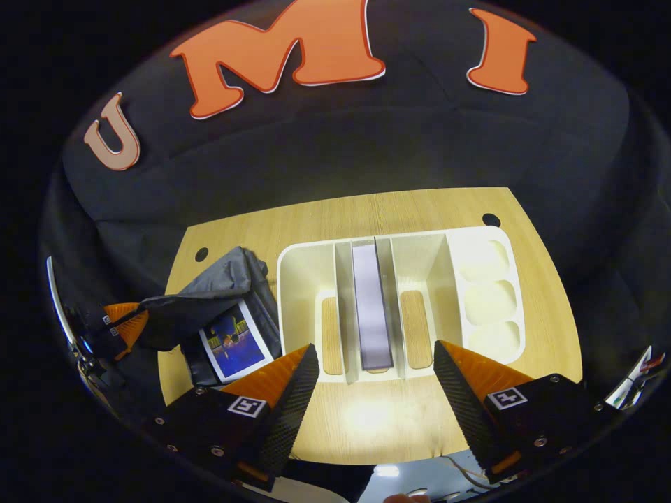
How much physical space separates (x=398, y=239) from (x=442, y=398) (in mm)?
334

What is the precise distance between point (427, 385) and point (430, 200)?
510 mm

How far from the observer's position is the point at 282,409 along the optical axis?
0.072 meters

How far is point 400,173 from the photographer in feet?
1.681

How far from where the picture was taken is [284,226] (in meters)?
0.601

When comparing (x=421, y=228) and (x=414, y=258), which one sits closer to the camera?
(x=414, y=258)

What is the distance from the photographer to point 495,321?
8.80 inches

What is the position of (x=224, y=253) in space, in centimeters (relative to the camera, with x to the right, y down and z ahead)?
(-32.6, 0.6, 59.2)

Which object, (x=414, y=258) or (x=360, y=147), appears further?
(x=360, y=147)

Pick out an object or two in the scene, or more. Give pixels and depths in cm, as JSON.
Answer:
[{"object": "bookshelf", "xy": [298, 279], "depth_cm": 36.3}]

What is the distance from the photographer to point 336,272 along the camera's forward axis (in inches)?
11.83

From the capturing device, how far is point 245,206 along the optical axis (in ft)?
2.058

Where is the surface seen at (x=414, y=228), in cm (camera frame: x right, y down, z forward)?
(18.7, -6.3, 50.8)

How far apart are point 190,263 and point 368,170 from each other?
0.611 m

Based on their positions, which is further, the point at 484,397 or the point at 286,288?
the point at 286,288

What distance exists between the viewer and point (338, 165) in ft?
1.570

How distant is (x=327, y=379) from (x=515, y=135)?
720 mm

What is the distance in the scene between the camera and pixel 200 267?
1.919 ft
